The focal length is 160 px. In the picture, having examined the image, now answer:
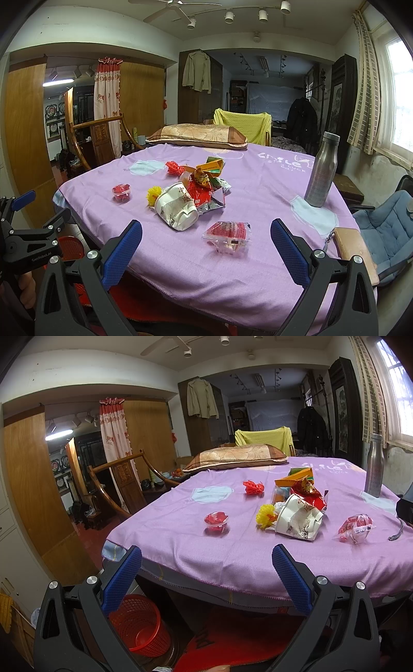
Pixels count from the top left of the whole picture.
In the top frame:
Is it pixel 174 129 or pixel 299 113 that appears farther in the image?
pixel 299 113

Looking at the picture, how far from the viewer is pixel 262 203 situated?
0.39 meters

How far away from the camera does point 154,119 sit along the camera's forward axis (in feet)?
8.48

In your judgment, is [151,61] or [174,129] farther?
[151,61]

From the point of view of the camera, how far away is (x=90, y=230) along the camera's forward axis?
281 millimetres

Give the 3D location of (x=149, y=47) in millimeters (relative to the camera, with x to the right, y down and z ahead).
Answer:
(-827, -1837, 1613)

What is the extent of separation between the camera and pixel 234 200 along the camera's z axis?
1.310 feet

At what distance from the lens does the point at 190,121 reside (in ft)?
8.76

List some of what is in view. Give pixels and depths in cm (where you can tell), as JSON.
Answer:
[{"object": "crushed cup", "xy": [176, 207], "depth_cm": 31.8}, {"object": "clear pack", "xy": [228, 236]}]

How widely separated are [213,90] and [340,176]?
271.3 centimetres

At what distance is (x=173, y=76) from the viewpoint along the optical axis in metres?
2.44

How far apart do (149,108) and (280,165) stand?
8.004 ft

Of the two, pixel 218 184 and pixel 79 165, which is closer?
pixel 218 184

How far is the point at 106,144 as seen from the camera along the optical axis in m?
1.12

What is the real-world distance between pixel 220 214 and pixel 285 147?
2688mm

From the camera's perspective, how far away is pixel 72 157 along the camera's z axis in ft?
9.00

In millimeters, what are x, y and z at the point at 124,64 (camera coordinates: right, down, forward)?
(-1169, -1592, 1627)

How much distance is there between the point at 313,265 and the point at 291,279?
0.19 metres
